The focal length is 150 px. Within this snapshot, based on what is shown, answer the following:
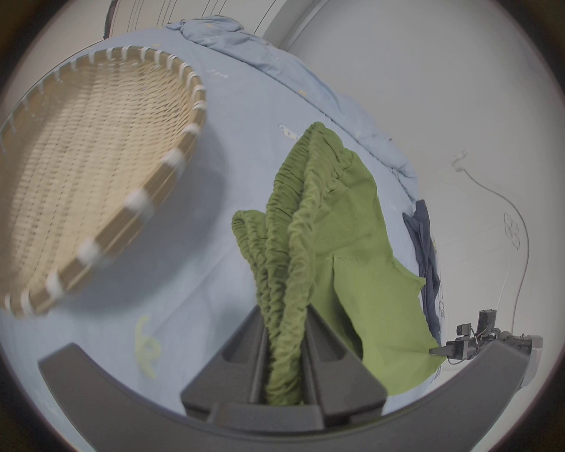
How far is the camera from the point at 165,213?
11.2 centimetres

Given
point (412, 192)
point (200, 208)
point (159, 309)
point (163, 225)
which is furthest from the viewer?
point (412, 192)

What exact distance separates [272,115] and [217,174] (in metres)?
0.191

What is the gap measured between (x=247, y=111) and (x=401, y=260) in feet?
1.618

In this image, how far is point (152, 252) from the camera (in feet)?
0.319

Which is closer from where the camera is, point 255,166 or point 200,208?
point 200,208

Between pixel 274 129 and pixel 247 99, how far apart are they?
0.092 metres

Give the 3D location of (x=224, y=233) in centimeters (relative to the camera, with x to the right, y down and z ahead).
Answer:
(-5.3, 0.7, 13.6)

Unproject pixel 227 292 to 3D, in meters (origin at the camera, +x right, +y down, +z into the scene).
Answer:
(-0.047, 0.057, 0.119)

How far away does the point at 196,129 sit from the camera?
7.3cm

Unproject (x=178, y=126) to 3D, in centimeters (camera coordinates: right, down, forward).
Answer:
(-9.8, -9.4, 11.1)

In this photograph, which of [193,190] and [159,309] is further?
[193,190]

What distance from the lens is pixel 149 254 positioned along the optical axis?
0.314 feet

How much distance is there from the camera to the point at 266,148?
0.208 meters

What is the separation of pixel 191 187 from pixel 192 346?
13.9cm

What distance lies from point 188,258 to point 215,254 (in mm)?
23

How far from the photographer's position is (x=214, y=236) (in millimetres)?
130

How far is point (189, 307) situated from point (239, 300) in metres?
0.043

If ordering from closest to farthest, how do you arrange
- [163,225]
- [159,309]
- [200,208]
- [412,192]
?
[159,309]
[163,225]
[200,208]
[412,192]

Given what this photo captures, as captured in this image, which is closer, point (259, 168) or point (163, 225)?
point (163, 225)

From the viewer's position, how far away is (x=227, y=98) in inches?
8.17

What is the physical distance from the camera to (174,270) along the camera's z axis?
103mm

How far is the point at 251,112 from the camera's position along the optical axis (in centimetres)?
22.5
